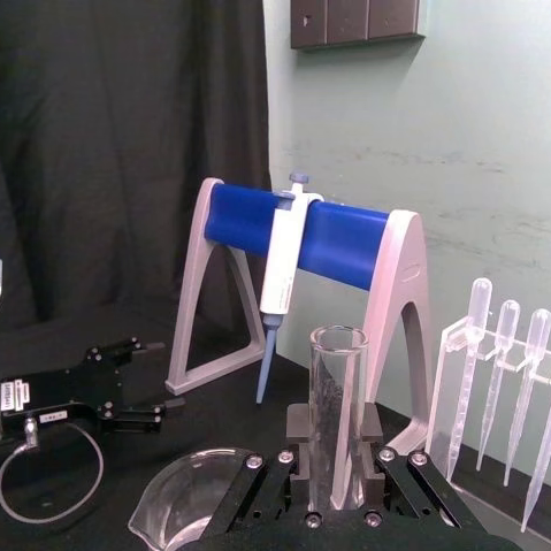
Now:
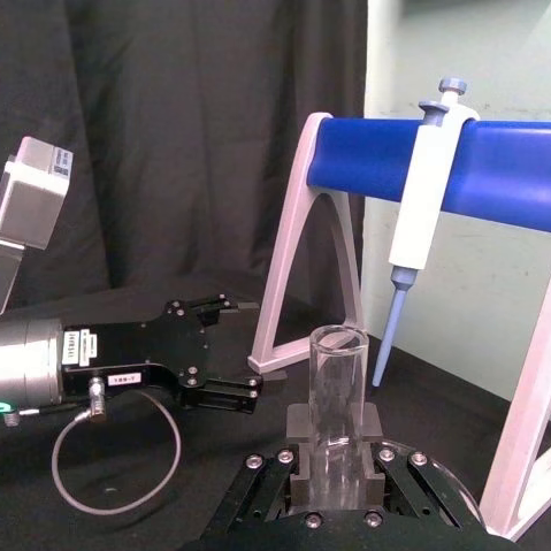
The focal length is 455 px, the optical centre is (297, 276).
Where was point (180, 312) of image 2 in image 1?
[98, 357]
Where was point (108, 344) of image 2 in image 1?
[38, 390]
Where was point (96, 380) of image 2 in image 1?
[29, 420]
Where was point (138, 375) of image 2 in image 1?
[65, 412]
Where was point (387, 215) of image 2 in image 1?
hidden
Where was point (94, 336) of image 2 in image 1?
[26, 384]
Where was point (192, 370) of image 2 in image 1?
[108, 405]
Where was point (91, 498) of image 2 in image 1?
[31, 512]
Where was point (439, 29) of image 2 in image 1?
[327, 80]
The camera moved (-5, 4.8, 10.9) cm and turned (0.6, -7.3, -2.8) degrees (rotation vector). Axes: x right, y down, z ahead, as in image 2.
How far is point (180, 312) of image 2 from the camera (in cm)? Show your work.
In image 1: (98, 357)
Lens distortion: small
With the camera's turn undone = (98, 357) rotated by (-0.6, 7.3, 2.8) degrees = (160, 350)
Parallax in y = 350 - 312 = 38 px
Pixels from centre = 350 - 276 = 74 px
Depth = (focal length * move down - pixels from centre * move ahead) / parallax = (455 * 4.8 - 74 * 10.9) / 38 = (2184 - 806.6) / 38 = 1377.4 / 38 = 36.2 cm
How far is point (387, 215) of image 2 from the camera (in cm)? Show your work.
In image 1: hidden, so can't triangulate
Depth by eye ≈ 90.5 cm
